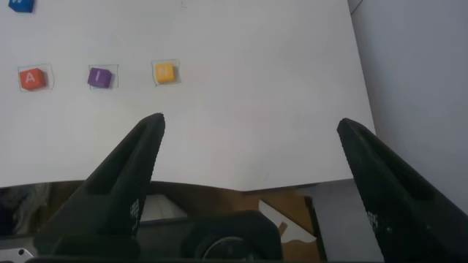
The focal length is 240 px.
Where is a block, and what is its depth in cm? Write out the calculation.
Location: (31, 77)
Endpoints: (30, 70), (35, 88)
Size in the image = √((35 − 30)² + (88 − 70)²) = 19 px
Actual size ≈ 3.2 cm
Distance from the camera = focal length × actual size ÷ size in the image = 240 × 3.2 ÷ 19 = 40.4 cm
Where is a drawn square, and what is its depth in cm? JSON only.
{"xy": [44, 66], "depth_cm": 41.3}
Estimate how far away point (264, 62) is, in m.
0.428
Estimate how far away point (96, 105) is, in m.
0.405
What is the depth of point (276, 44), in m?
0.434
